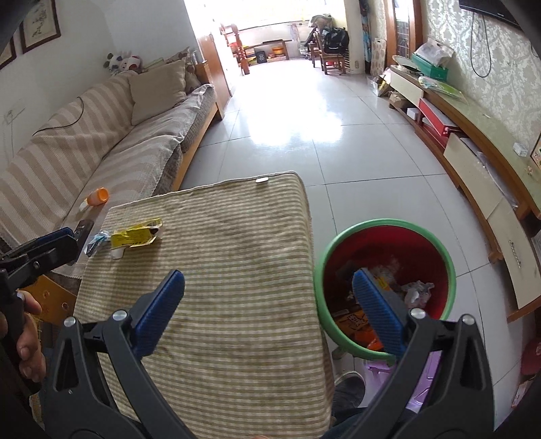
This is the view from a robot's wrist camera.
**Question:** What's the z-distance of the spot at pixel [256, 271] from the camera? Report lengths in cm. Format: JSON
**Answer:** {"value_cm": 30.2}

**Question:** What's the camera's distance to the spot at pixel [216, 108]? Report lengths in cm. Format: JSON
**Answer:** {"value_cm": 162.8}

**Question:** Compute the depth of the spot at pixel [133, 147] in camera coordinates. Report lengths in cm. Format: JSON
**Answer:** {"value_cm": 91.9}

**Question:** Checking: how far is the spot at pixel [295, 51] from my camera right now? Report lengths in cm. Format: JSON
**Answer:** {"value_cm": 334.7}

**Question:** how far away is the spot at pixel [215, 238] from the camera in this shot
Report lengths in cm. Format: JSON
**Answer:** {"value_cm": 35.6}

